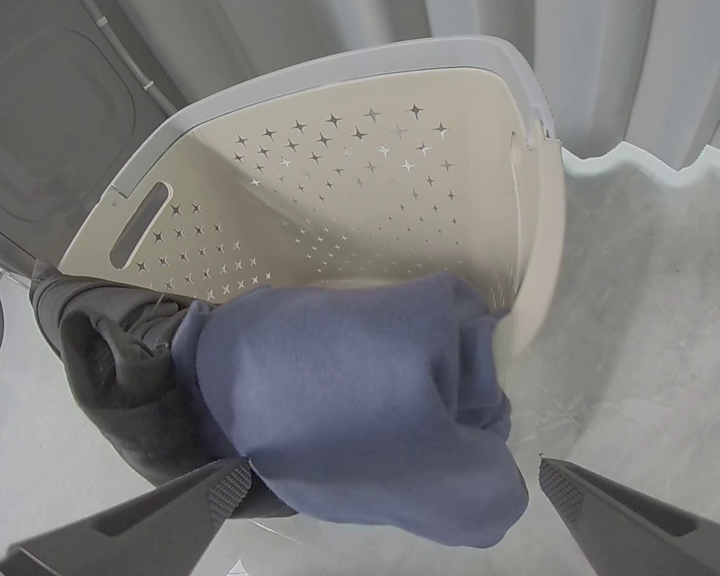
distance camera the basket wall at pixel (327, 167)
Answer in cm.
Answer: Roughly 34.2 cm from the viewpoint.
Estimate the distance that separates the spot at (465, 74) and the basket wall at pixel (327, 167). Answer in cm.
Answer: Approximately 18.1 cm.
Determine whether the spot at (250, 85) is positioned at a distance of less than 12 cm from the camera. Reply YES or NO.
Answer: NO
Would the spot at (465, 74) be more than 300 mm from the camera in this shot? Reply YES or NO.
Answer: NO
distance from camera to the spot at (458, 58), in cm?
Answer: I'd say 20.0 cm.
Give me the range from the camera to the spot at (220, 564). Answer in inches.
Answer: Close to 14.5 in.
